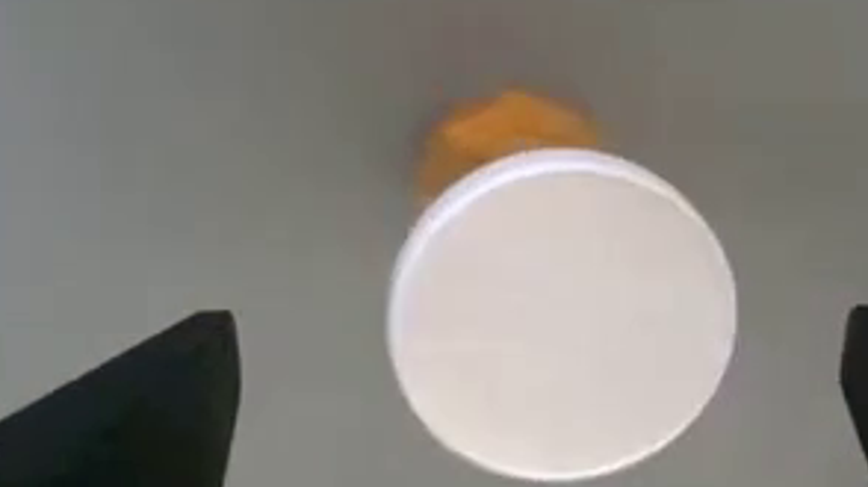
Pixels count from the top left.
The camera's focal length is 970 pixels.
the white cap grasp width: 4.5 cm.
